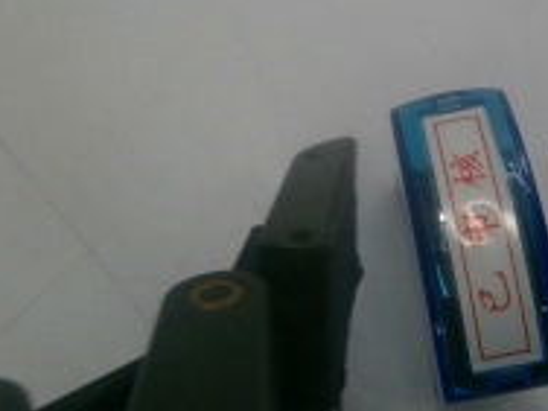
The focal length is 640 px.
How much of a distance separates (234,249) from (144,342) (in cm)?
2.9

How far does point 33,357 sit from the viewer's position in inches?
6.45

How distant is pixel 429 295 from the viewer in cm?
9.2

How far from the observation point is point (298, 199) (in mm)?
85

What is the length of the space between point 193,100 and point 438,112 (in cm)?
8.7

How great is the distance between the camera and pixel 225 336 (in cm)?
6.6

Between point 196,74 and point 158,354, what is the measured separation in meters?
0.118

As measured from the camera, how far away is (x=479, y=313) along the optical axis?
87mm

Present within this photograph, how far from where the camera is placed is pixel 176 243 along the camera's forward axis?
0.532 ft

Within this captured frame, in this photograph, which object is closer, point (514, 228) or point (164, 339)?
point (164, 339)

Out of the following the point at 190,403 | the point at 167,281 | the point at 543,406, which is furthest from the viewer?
the point at 167,281

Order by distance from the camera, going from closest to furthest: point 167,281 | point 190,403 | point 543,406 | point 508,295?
point 190,403 → point 508,295 → point 543,406 → point 167,281

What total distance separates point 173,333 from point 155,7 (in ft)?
0.437

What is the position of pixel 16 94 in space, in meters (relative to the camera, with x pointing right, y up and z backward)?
(-0.067, 0.030, -0.183)

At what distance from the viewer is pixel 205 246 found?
0.526 feet

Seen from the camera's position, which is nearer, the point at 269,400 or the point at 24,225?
the point at 269,400

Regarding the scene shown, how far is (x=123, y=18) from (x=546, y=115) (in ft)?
0.383

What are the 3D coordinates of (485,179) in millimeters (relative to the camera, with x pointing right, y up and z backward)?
(31, 4, -90)

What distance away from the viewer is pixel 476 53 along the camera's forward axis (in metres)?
0.155

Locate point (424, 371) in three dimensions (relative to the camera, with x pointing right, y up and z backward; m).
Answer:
(0.034, -0.037, -0.141)

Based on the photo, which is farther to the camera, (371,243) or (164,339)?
(371,243)

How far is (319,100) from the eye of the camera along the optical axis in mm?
162
